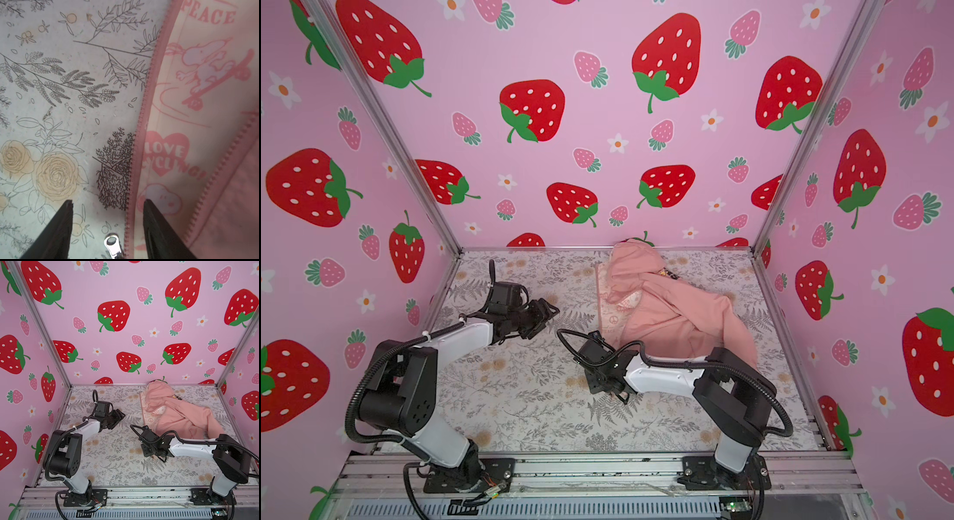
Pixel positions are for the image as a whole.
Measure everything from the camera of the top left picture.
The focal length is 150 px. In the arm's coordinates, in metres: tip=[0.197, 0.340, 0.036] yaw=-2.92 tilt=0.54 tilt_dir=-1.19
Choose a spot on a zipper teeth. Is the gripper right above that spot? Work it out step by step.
Zipper teeth: at (141, 125)
Going straight down, the gripper lands at: (109, 193)
Gap right in the image ≈ 0.025 m
Gap up in the image ≈ 0.052 m
Image right, in the arm's axes = (cos(yaw), sin(yaw)) = (cos(-2.92), sin(-2.92)) = (-0.976, -0.220)
Image up, in the arm's axes = (-sin(yaw), cos(yaw)) = (0.220, -0.976)
Move = gap right * image right + gap up * image up = 0.025 * (-0.976, -0.220) + 0.052 * (0.220, -0.976) = (-0.013, -0.056) m
New position = tip + move = (0.197, 0.340) + (-0.013, -0.056) = (0.184, 0.284) m
Distance to move = sqrt((-0.013)^2 + (-0.056)^2) = 0.057 m
Lined up (within 0.02 m)? 0.057 >= 0.02, so no
